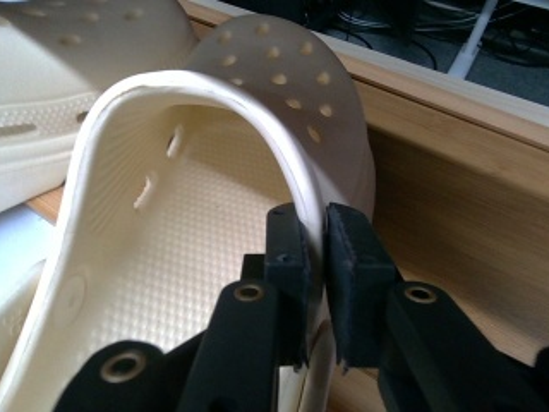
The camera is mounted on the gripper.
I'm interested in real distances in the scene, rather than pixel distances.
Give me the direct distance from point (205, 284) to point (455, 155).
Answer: 17.7 centimetres
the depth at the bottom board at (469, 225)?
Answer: 20.6 centimetres
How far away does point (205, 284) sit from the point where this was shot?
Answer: 17.7 centimetres
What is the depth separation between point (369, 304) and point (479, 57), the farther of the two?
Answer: 161.5 centimetres
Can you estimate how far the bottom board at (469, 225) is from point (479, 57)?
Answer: 183.3 centimetres
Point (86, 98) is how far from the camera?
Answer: 17.8 centimetres
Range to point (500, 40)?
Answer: 173.0 centimetres
